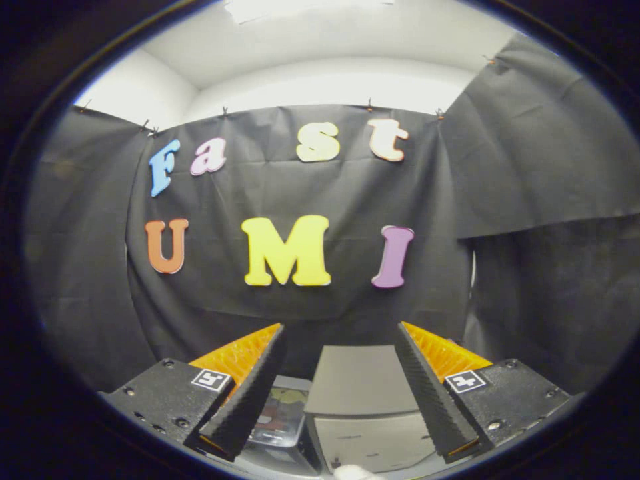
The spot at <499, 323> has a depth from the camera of 53 cm.
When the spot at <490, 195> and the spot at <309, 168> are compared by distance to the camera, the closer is the spot at <490, 195>.
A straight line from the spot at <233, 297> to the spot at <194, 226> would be 42 cm long.
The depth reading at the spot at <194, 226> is 90 cm.
